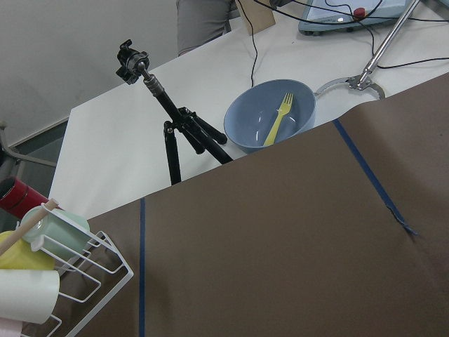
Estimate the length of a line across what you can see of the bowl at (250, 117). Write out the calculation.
Real size ≈ 19.5 cm
Edges: (224, 131), (314, 94)
Size in the image = sqrt((314 - 224)^2 + (131 - 94)^2) = 97 px
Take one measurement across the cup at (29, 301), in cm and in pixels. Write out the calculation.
Real size ≈ 6.9 cm
Edges: (29, 270), (29, 321)
Size in the image = 321 - 270 = 51 px
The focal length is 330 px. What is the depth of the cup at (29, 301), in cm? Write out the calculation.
Depth = focal length * real size / size in the image = 330 * 6.9 / 51 = 44.6 cm
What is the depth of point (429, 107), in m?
0.523
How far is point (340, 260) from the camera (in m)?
0.437
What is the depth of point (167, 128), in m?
0.622
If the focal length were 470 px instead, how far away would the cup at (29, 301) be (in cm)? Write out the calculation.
Depth = focal length * real size / size in the image = 470 * 6.9 / 51 = 63.6 cm
